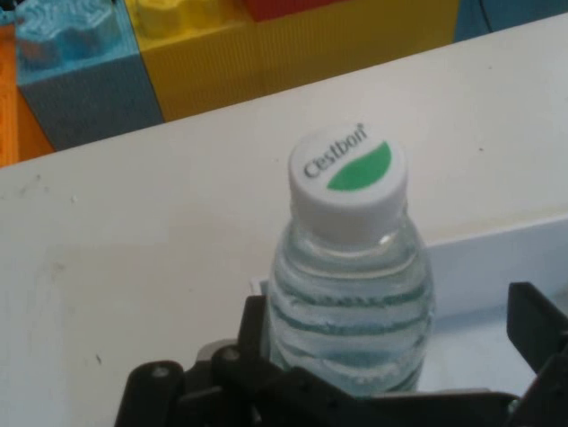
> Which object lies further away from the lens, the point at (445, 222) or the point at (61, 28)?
point at (61, 28)
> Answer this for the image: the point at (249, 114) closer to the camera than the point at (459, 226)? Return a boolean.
False
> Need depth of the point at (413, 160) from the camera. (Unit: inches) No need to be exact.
16
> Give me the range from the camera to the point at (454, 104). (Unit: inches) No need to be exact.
17
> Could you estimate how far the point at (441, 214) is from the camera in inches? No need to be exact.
14
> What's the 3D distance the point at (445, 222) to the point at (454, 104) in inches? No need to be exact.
5
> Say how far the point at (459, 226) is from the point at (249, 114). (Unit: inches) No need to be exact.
7
